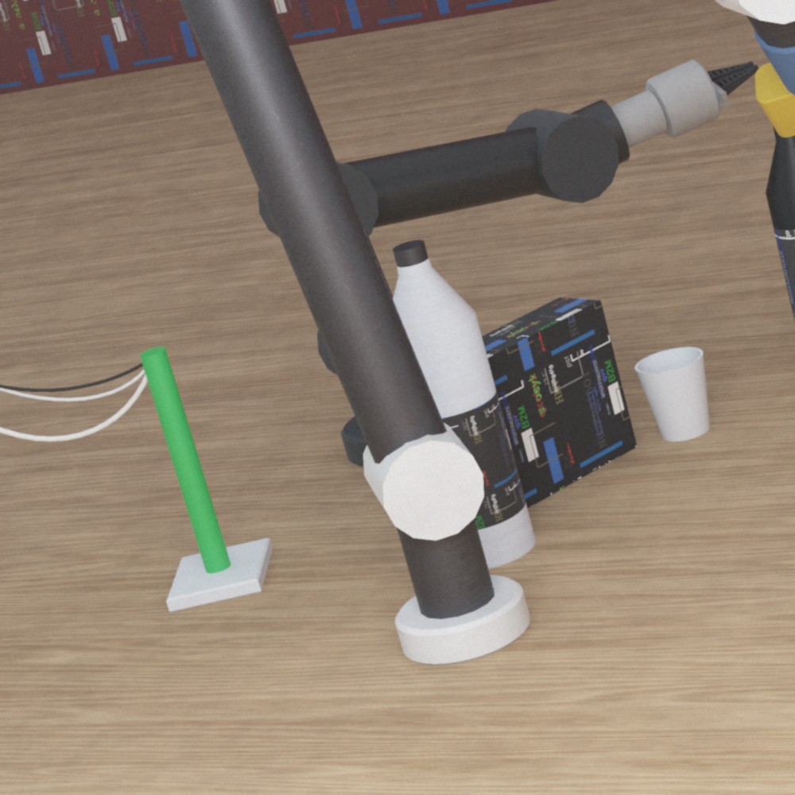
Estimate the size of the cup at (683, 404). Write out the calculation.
Physical size ≈ 9.9 cm
Edge pixels: (665, 350), (694, 437)
Apparent size = √((694 - 665)² + (437 - 350)²) = 92 px
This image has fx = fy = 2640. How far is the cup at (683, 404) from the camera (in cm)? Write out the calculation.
Distance from the camera = focal length × physical size / apparent size = 2640 × 9.9 / 92 = 284.1 cm
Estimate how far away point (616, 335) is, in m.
3.069
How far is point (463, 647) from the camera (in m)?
2.283
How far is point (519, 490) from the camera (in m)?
2.493
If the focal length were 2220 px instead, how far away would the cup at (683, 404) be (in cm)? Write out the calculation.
Distance from the camera = focal length × physical size / apparent size = 2220 × 9.9 / 92 = 238.9 cm
